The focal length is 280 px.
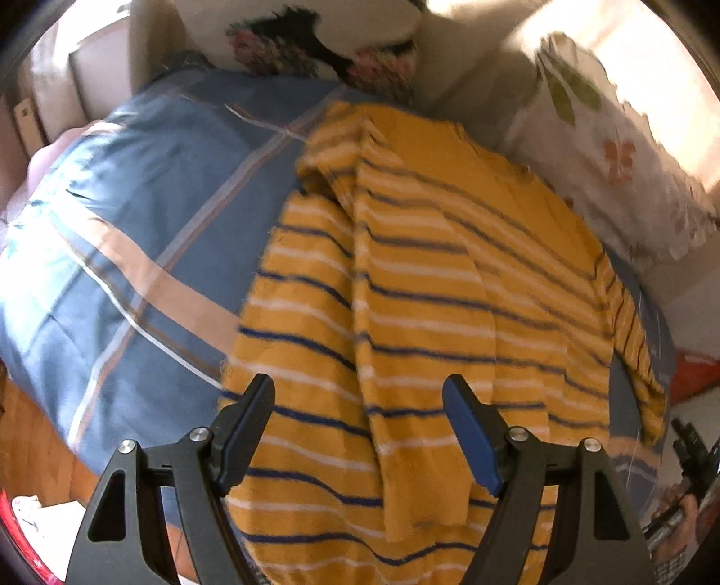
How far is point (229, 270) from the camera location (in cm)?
16.5

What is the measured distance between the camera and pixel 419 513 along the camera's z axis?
12.0 cm

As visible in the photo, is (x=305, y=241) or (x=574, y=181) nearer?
(x=305, y=241)

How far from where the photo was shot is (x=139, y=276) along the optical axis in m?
0.147

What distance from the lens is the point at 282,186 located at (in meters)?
0.200

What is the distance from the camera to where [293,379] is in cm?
14.1

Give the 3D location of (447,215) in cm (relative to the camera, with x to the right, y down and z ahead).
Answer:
(7.7, -7.4, 22.0)

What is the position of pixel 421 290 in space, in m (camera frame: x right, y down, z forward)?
(0.042, -0.008, 0.178)

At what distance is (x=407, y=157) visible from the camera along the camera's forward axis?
0.776 feet

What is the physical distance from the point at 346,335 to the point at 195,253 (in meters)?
0.117

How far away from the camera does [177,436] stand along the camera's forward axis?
0.118m

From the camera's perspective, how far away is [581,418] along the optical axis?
0.181 m

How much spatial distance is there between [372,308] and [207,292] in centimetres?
10.4

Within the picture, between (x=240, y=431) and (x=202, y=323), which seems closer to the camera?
(x=240, y=431)

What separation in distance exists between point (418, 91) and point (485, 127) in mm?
127

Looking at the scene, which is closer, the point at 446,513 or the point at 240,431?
the point at 240,431

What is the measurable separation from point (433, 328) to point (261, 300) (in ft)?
0.356

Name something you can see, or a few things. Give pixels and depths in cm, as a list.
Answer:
- blue plaid blanket [134, 216]: 16.1 cm
